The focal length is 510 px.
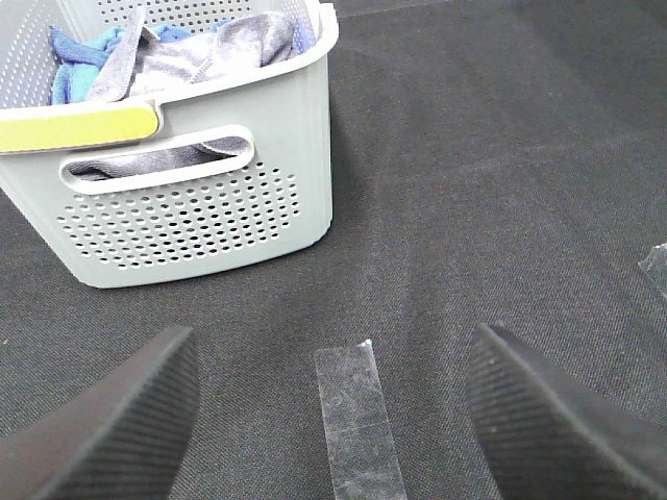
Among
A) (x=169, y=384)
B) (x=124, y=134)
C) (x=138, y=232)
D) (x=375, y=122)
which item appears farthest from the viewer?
(x=375, y=122)

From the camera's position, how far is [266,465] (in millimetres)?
339

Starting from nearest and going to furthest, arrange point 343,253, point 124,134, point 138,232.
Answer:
point 124,134 < point 138,232 < point 343,253

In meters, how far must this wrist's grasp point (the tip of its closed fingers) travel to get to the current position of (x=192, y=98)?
0.216

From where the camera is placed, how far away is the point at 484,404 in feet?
0.362

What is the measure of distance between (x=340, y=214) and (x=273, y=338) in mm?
138

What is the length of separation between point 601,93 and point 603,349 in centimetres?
32.9

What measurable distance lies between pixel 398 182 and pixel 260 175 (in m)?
0.183

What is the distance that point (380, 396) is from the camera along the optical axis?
36.5 cm

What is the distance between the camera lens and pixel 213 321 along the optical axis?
0.412 m

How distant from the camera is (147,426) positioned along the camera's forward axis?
0.091 m

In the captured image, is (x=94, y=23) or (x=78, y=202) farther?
(x=94, y=23)

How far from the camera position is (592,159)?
0.510m

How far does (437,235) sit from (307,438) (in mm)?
205

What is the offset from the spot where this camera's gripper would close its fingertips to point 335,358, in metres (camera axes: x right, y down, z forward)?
(0.003, 0.067, 0.264)

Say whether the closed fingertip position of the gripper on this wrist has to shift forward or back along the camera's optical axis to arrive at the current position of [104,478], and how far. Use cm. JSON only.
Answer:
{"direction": "back", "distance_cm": 4.7}

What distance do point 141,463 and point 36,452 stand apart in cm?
2.2

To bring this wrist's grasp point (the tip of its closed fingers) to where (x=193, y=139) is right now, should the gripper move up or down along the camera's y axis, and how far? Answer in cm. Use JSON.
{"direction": "up", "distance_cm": 8.6}

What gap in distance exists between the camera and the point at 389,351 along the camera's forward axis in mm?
387

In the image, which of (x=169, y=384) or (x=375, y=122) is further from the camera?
(x=375, y=122)

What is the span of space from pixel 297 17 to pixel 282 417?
1.211 feet

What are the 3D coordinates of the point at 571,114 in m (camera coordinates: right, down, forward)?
(0.258, -0.122, 0.558)

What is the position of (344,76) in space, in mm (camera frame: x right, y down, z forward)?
(16, -184, 630)

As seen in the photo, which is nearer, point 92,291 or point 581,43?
point 92,291

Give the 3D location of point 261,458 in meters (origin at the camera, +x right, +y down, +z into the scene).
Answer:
(-0.046, 0.153, 0.342)

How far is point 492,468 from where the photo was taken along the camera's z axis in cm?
10.8

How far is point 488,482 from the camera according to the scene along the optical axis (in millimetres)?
326
